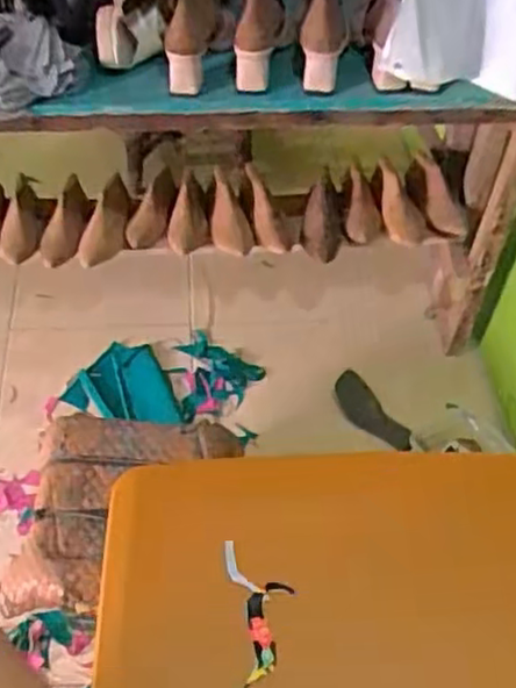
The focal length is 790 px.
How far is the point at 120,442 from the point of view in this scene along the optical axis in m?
1.19

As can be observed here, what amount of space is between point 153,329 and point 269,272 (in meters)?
0.28

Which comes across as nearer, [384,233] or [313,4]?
[313,4]

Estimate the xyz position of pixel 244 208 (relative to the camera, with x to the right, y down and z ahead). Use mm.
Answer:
(-28, -256, 1557)

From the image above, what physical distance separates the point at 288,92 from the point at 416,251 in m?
0.50

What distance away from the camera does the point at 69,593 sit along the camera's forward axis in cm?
103.2

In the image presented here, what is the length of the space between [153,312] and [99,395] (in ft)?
0.73

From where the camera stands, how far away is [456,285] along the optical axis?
5.167 feet

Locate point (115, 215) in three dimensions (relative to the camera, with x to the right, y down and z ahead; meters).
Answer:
(-0.276, -0.243, 1.546)

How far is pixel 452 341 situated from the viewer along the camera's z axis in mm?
1661

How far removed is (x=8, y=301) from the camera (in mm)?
1728

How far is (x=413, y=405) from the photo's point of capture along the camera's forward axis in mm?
1572

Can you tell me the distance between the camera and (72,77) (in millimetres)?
1195

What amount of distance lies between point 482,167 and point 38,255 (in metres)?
0.84

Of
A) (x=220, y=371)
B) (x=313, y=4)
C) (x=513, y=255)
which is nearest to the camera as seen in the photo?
(x=313, y=4)

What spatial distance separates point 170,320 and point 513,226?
69.6 cm

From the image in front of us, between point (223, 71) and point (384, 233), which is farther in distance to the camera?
point (384, 233)

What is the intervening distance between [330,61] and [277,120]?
111 mm

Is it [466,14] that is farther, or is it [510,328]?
[510,328]

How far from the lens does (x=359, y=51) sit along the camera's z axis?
4.111 ft

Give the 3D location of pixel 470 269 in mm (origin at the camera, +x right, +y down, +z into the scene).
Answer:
(400, -137, 1534)

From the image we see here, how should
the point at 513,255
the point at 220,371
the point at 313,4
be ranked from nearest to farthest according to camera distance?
the point at 313,4
the point at 513,255
the point at 220,371

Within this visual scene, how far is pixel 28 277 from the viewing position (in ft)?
5.75
